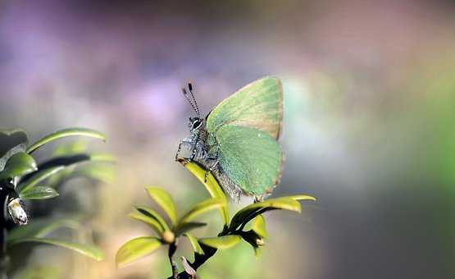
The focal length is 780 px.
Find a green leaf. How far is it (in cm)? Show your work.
Pixel: (67, 244)
Edges: (11, 241), (102, 253)
Apparent span = √((102 - 11)² + (253 - 241)²) = 92 px
True span ≈ 1.6 cm
Depth = focal length · true span / apparent span = 780 · 1.6 / 92 = 13.6 cm
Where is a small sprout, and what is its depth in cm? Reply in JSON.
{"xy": [17, 212], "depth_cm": 13.1}
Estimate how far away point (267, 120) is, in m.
0.153
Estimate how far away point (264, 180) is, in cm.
15.5
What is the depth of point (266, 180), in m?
0.154
